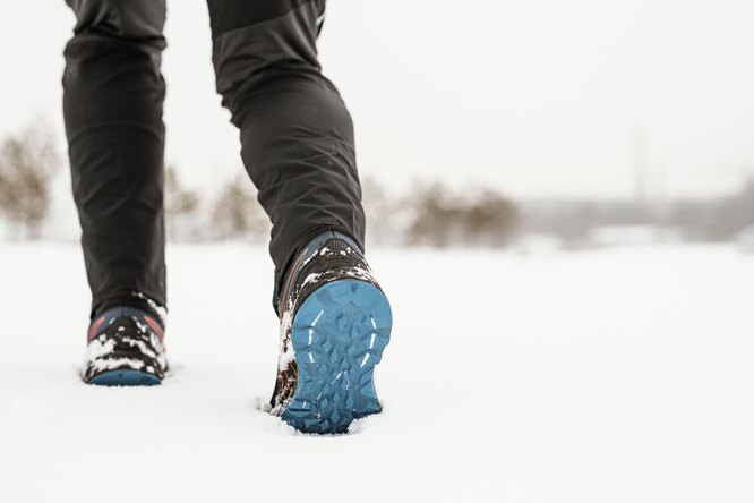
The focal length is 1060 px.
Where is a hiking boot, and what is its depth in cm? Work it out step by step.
Location: (331, 337)
Edge pixels: (322, 432), (337, 232)
Apparent size = sqrt((337 - 322)**2 + (432 - 232)**2) = 201 px
True size ~ 24.0 cm
Distance from the camera = focal length * true size / apparent size = 1060 * 24.0 / 201 = 126.6 cm
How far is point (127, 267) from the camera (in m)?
1.32
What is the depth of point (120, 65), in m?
1.33
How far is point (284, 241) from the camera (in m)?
1.28
